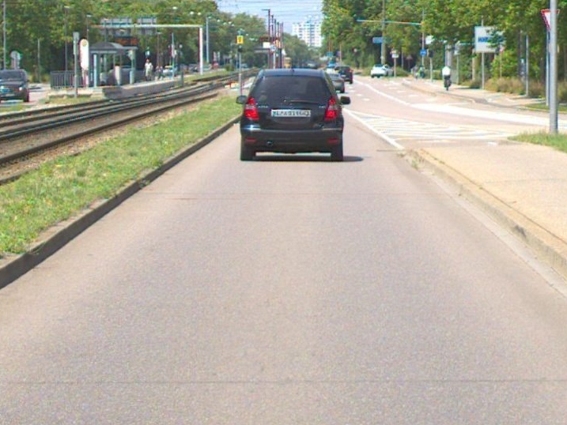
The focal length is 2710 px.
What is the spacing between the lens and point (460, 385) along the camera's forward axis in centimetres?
1310

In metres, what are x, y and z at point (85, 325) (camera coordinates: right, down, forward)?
(-1.17, 0.66, 16.11)

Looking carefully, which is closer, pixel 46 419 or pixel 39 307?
pixel 46 419

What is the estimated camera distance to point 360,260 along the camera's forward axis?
21.5m

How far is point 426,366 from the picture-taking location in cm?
1413

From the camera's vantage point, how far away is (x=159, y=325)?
16.0m

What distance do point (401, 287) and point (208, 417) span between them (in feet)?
23.5

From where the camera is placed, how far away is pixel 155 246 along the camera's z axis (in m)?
23.3

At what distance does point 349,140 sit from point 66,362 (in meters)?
30.9

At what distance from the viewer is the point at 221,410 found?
12107 millimetres

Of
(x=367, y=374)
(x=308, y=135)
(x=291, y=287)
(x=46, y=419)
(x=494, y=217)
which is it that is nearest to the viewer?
(x=46, y=419)

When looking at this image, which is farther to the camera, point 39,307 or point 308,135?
point 308,135

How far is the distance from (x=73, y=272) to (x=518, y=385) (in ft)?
25.2

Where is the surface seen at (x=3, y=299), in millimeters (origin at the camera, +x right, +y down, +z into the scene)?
(-1825, 557, 17754)

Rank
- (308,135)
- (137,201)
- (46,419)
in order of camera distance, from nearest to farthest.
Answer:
(46,419) → (137,201) → (308,135)

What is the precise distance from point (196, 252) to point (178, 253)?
15 centimetres

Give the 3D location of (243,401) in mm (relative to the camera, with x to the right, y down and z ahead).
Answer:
(-183, 861, 12484)

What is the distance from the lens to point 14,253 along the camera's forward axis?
65.1 feet

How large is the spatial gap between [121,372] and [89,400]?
111cm

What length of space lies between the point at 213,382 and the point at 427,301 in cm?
491

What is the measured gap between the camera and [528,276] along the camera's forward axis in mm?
20075

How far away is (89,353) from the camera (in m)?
14.5
